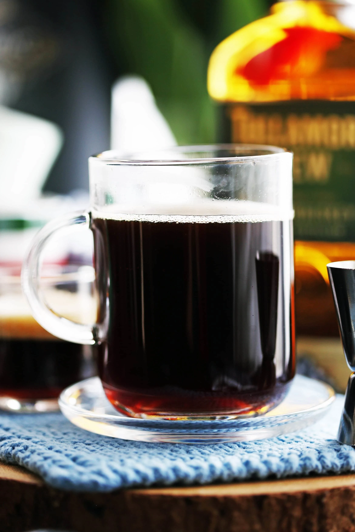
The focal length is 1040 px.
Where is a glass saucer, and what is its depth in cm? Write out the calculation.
Position in the image: (224, 430)
Endpoints: (67, 417), (322, 415)
Apparent size = √((322 - 67)² + (417 - 415)²) = 255 px
Actual size ≈ 9.9 cm
Distance = focal length · actual size / apparent size = 1040 · 9.9 / 255 = 40.4 cm
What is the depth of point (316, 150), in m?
0.523
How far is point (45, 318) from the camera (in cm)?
42.7
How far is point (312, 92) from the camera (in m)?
0.519
